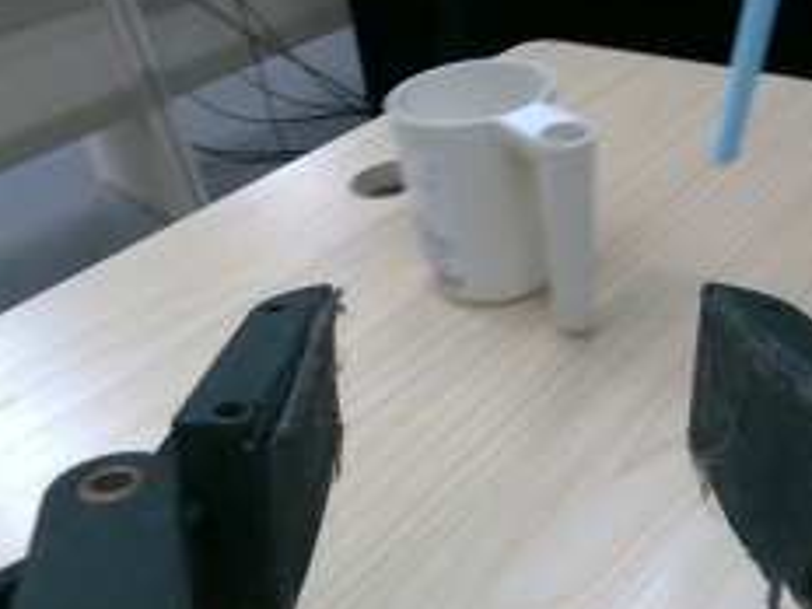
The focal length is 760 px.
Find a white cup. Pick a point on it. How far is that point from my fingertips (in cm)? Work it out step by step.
Where the fingertips would meet: pixel (523, 337), depth ≈ 11.4 cm
White cup: pixel (498, 148), depth ≈ 31.0 cm
Forward = object depth - fingertip depth = 31.0 - 11.4 = 19.6 cm
Right of the fingertips ≈ 0.7 cm
Down from the fingertips ≈ -6.4 cm
Total distance = √(forward² + right² + down²) = √(19.6² + 0.7² + (-6.4)²) = 20.6 cm
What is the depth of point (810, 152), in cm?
44.4
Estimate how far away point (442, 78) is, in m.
0.365
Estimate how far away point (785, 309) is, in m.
0.094
